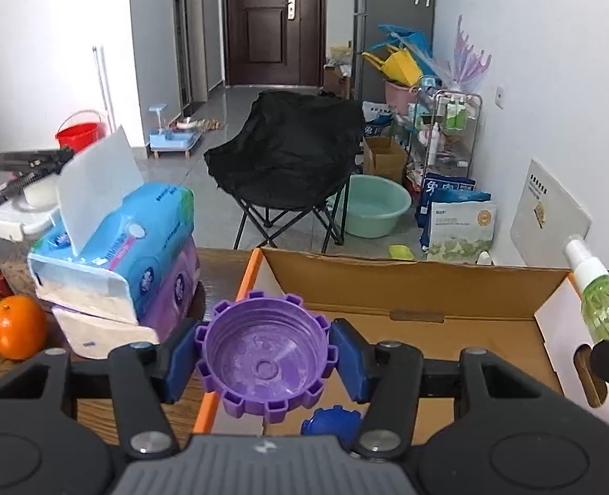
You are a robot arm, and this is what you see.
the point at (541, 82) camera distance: 1.159 metres
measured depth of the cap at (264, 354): 0.148 metres
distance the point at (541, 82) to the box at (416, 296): 1.270 metres
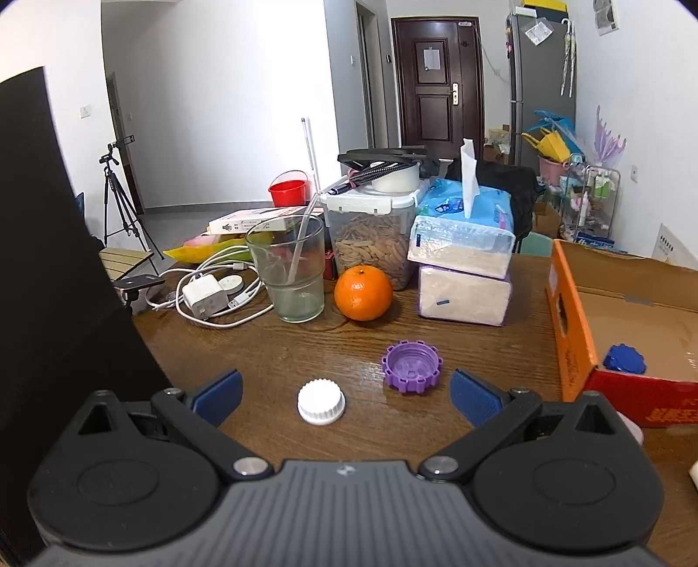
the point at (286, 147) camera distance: 2.622 metres
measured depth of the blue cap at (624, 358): 0.244 metres
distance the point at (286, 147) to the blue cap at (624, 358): 2.842 metres
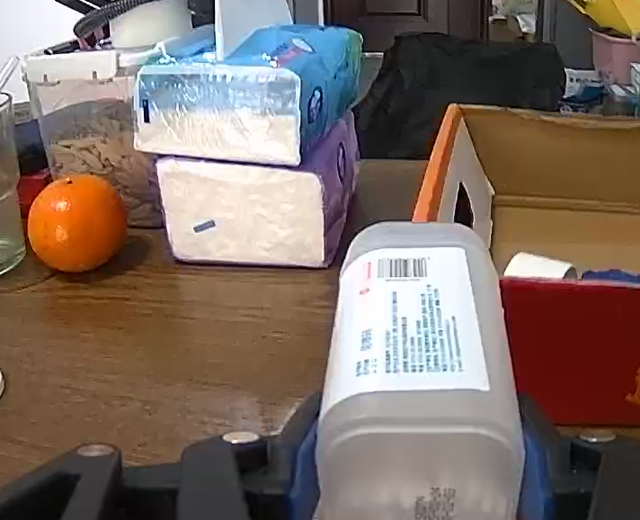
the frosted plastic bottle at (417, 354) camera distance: 0.128 metres
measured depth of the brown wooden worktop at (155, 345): 0.341 metres
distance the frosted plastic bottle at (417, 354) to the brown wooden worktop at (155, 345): 0.239 metres
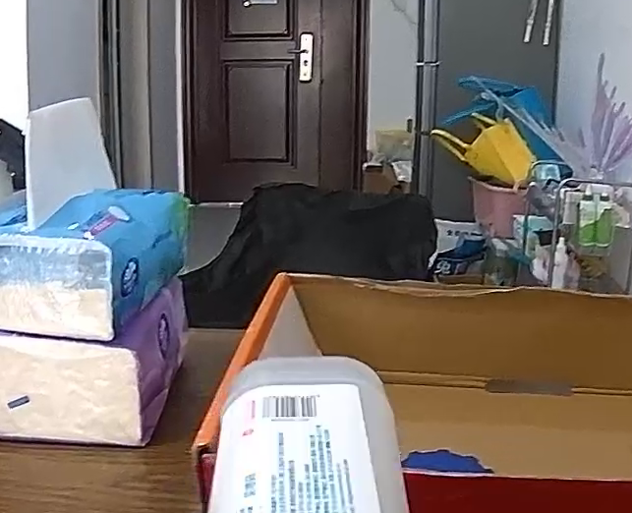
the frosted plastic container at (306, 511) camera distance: 0.121 metres
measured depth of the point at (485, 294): 0.461 metres
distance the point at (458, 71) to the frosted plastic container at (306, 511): 3.010 metres
